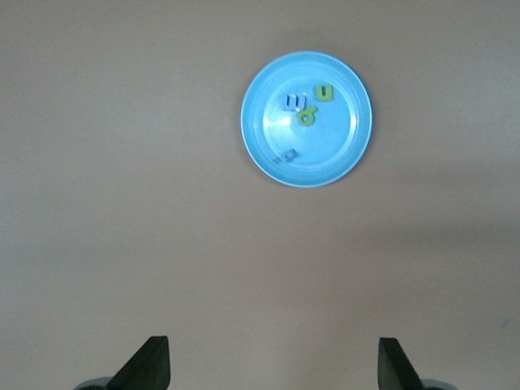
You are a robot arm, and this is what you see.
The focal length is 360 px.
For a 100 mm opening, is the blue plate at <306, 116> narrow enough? no
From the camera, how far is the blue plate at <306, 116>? 0.550 m
